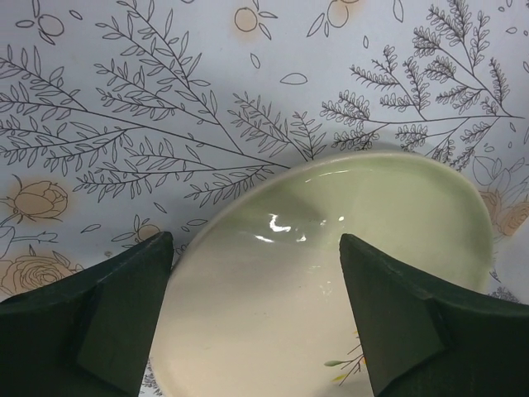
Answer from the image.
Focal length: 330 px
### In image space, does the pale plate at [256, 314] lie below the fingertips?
yes

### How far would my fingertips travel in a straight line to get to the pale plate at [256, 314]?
roughly 0.055 m

